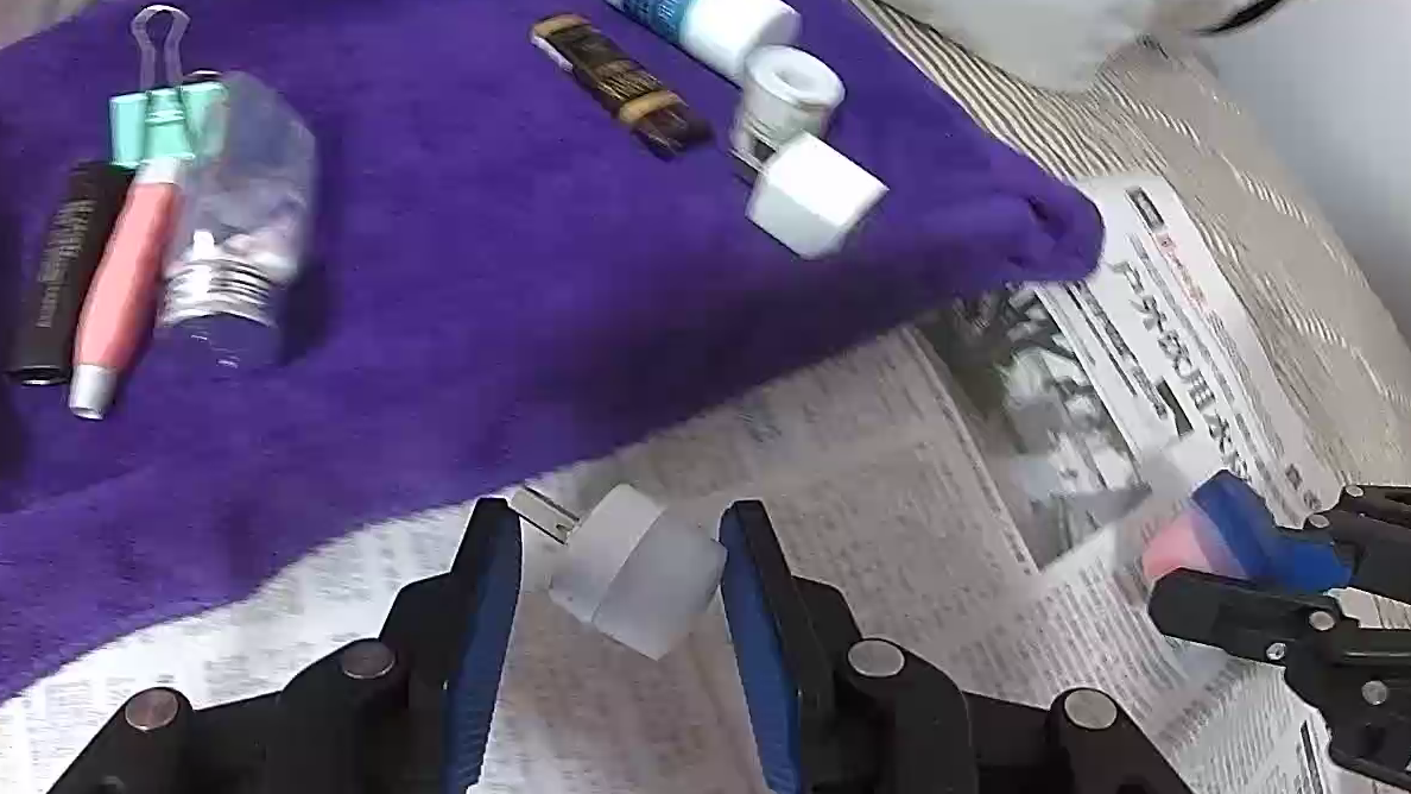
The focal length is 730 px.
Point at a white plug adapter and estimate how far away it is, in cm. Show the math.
Position in the image: (640, 569)
Endpoints: (574, 616), (645, 494)
Size in the image = sqrt((645 - 574)^2 + (616 - 494)^2) = 141 px
Real size: about 2.1 cm
Distance = focal length * real size / size in the image = 730 * 2.1 / 141 = 10.9 cm
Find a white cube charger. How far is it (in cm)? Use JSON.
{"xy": [811, 194], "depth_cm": 19.5}
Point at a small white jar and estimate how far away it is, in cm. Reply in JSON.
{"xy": [784, 104], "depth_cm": 21.0}
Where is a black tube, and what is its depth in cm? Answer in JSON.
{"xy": [62, 270], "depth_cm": 16.5}
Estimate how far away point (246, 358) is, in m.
0.163
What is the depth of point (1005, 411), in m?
0.195
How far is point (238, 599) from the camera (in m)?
0.140
